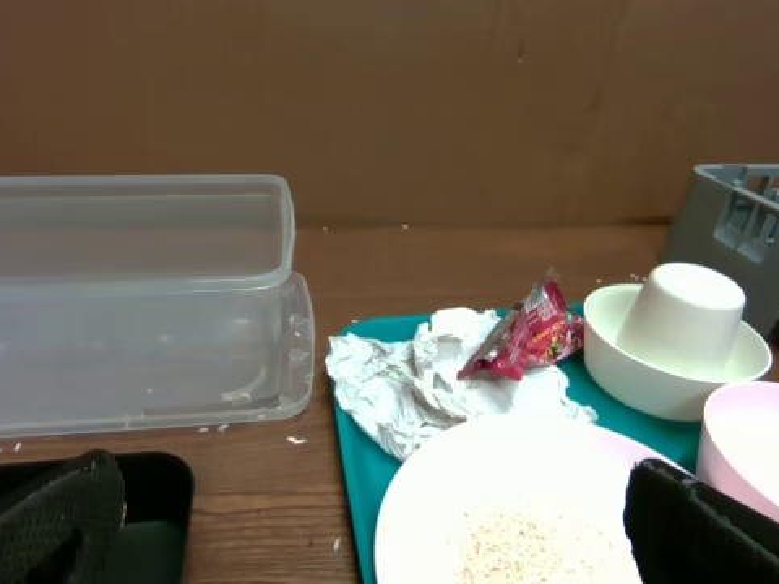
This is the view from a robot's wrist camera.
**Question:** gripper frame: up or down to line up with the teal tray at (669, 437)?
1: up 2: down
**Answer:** 2

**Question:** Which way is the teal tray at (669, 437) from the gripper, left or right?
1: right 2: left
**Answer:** 1

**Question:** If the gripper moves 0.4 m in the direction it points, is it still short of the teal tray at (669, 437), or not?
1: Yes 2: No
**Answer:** 2

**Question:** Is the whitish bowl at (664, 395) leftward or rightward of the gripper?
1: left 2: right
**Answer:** 2

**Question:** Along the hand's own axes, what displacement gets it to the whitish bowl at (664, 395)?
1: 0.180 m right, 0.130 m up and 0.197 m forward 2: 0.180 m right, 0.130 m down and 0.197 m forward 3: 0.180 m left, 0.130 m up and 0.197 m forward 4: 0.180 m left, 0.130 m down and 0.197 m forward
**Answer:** 2

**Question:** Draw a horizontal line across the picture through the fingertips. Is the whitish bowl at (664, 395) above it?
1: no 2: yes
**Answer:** 2

